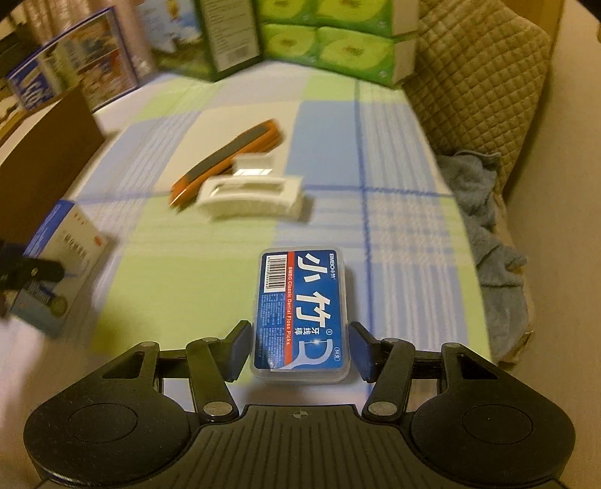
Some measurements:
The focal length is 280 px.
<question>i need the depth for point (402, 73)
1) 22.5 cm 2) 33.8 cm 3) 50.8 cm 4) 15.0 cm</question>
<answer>2) 33.8 cm</answer>
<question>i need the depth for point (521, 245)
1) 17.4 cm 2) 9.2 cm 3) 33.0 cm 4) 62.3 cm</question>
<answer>4) 62.3 cm</answer>
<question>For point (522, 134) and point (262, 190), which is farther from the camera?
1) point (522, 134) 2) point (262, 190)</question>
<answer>1) point (522, 134)</answer>
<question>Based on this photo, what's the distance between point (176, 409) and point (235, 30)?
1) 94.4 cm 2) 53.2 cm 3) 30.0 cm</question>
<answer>2) 53.2 cm</answer>
